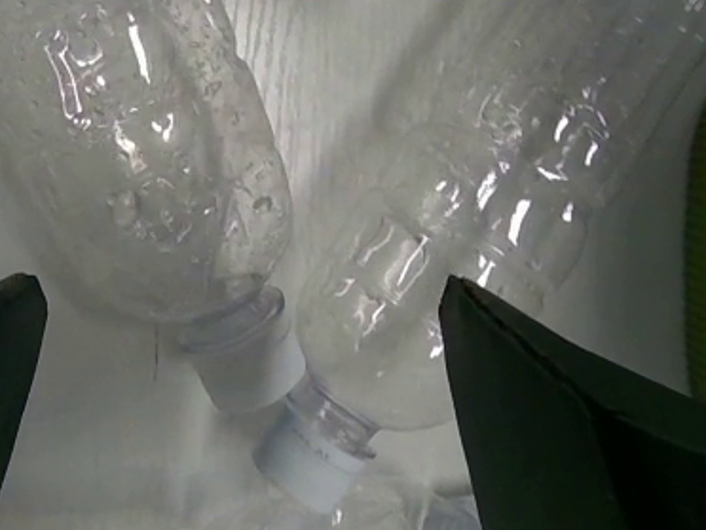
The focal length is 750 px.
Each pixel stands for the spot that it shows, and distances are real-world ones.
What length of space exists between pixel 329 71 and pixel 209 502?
0.485 ft

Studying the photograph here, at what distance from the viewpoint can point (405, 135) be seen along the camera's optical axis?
0.251m

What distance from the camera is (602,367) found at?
10.4 centimetres

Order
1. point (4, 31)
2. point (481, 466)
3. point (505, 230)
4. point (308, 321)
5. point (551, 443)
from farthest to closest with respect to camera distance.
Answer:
point (505, 230), point (308, 321), point (4, 31), point (481, 466), point (551, 443)

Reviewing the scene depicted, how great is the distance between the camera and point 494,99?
0.262 meters

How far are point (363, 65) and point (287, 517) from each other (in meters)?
0.157

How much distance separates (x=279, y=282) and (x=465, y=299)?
11.4cm

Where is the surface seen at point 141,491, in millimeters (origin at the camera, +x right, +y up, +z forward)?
(-69, -73, 240)

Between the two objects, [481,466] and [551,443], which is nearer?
[551,443]

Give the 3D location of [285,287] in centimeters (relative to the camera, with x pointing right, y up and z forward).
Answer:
(-2.2, -0.7, 24.5)

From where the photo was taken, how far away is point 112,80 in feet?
0.665

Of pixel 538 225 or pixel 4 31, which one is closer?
pixel 4 31

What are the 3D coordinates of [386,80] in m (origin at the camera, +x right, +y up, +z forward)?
(0.011, 0.061, 0.244)

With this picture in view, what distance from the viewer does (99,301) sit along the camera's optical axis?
221mm

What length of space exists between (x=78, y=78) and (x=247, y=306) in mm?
81

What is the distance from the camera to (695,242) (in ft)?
1.021

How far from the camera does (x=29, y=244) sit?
0.685 feet

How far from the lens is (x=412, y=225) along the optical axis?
0.259 meters

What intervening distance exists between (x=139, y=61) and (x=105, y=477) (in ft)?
0.428

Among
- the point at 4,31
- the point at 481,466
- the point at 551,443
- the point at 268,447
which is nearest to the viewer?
the point at 551,443

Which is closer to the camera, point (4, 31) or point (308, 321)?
point (4, 31)

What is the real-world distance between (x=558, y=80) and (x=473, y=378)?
169mm

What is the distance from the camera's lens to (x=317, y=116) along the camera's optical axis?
23.7cm
